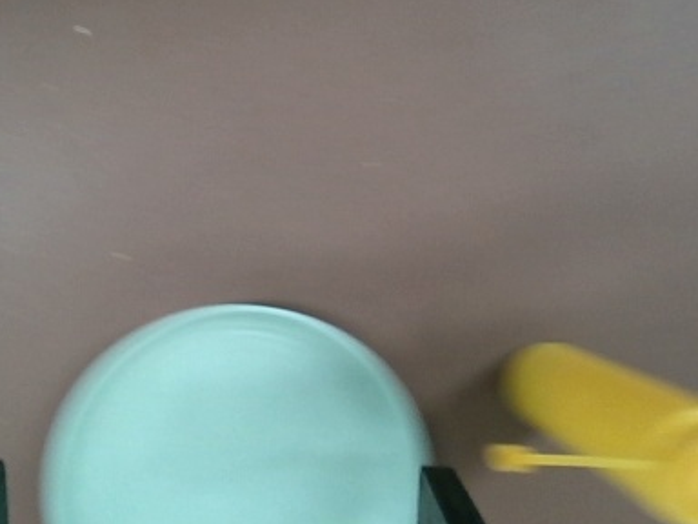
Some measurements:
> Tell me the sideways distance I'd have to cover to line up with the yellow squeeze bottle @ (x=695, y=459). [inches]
6.7 in to the right, more or less.
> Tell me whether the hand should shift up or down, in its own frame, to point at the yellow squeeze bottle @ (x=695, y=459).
You'd move down.
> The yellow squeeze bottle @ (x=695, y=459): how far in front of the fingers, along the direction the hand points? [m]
Around 0.088 m to go.
